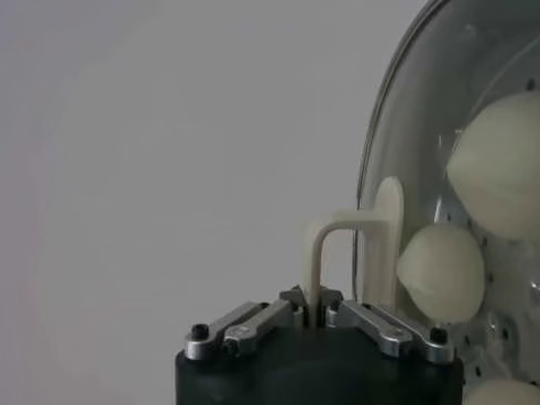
What distance is the spot at 188,140 from the camera at (centimetres)? Reply in plain English.
Estimated at 52.0 centimetres.

Which has the larger depth value, the spot at 184,42 or the spot at 453,222? Reply in plain English.
The spot at 184,42 is deeper.

What is the distance between the camera and the spot at 201,296 (centimetres)? Reply in plain English.
55.2 centimetres from the camera.

If I'm looking through this camera, how far away is the spot at 249,62 (centimetres)? Reply in plain English.
Around 51.3 centimetres.

